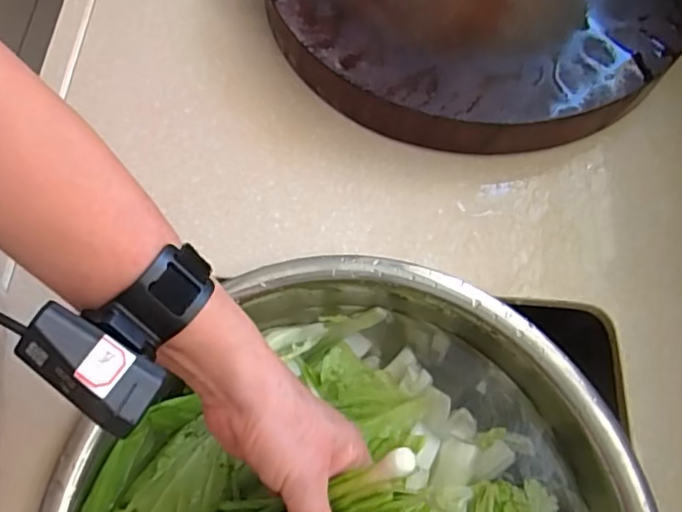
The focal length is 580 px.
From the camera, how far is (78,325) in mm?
282

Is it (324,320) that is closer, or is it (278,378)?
(278,378)

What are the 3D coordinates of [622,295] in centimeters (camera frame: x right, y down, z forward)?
(20.1, 2.7, 43.0)

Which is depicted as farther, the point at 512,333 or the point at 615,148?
the point at 615,148

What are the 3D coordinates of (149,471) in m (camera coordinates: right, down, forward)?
(-0.131, 0.145, 0.408)

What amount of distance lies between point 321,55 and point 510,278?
0.217m

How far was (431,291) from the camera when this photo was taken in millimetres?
420

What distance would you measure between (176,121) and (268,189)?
0.099 m

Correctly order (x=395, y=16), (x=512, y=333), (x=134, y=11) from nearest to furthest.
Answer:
(x=512, y=333)
(x=395, y=16)
(x=134, y=11)

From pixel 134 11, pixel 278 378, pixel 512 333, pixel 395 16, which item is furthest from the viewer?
pixel 134 11

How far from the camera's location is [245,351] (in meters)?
0.318

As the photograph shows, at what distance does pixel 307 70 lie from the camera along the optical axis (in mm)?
460

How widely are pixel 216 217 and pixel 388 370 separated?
0.572ft

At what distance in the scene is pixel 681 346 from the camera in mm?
419

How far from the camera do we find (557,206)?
44.9cm

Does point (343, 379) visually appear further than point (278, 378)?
Yes

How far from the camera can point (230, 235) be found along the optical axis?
1.432 feet

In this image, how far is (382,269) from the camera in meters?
0.420

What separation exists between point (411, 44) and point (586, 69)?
0.133 meters

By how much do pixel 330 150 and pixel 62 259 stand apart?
235 millimetres

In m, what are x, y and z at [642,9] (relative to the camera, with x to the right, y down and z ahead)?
(0.239, -0.196, 0.452)

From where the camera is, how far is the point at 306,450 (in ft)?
1.054

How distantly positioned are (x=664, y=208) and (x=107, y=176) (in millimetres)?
403
